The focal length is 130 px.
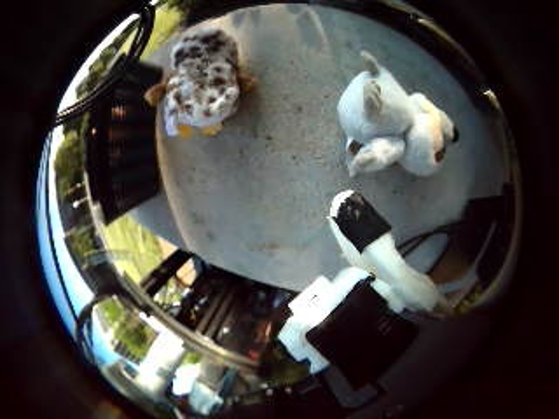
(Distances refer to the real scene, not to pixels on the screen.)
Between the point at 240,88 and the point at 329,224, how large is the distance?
230 millimetres

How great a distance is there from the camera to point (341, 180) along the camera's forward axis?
0.160 meters

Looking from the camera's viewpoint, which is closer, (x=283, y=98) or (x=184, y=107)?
(x=184, y=107)

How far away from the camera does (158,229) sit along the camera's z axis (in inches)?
12.20

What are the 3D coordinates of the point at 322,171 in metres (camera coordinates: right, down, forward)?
(0.056, -0.043, 0.162)

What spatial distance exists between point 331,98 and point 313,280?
0.305m

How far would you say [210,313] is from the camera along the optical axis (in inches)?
10.00

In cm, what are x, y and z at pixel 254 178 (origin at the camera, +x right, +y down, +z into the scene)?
(-3.5, -3.8, 18.4)

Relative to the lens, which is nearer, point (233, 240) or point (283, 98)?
point (283, 98)

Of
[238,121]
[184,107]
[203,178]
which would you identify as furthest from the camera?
[203,178]

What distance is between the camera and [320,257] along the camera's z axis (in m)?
0.215

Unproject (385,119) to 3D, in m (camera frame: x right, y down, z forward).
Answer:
(0.083, -0.067, 0.072)

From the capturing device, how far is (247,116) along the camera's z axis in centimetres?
15.3

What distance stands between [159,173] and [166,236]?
196mm

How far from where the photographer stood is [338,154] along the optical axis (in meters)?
0.149

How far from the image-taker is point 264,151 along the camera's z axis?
16.7cm

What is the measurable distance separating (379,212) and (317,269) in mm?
149

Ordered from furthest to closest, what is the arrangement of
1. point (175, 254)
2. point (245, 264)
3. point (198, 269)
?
1. point (198, 269)
2. point (175, 254)
3. point (245, 264)

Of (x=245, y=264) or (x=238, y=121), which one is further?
(x=245, y=264)

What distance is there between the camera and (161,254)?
142.8 centimetres

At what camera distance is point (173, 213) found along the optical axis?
0.257 meters

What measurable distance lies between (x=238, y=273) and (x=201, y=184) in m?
0.219

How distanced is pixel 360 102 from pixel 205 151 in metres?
0.208
